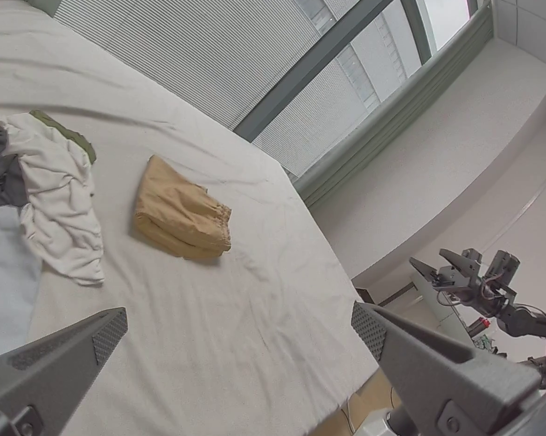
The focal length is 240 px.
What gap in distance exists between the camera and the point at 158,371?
0.979 feet

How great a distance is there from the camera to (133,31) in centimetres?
86.2

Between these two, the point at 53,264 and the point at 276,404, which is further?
the point at 276,404

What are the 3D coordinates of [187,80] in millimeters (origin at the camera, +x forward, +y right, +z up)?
(1206, -481, 802)

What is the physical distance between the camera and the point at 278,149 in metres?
1.798

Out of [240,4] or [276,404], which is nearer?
[276,404]

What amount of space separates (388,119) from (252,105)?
45.47 inches

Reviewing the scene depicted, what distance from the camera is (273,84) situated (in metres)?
1.484

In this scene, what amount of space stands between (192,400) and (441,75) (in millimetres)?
2632

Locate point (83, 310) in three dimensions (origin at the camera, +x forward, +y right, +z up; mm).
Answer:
(263, -253, -138)

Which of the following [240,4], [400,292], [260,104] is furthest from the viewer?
[400,292]

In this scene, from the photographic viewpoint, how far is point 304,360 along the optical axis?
1.866 feet

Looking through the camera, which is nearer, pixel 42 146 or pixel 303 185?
pixel 42 146

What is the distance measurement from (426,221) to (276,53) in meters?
1.702

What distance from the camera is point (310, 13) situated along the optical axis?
118.7cm

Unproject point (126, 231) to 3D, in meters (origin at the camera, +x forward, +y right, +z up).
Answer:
(0.404, -0.272, -0.031)

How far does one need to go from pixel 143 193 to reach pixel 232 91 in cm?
122.1

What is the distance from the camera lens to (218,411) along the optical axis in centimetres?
32.6

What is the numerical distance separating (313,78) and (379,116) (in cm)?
69.5

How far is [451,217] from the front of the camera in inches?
80.15

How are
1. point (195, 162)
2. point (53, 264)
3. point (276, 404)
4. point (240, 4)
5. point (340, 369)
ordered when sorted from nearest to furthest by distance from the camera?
point (53, 264)
point (276, 404)
point (340, 369)
point (195, 162)
point (240, 4)

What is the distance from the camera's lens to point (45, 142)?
0.282 m

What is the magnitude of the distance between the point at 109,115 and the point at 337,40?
4.692 feet
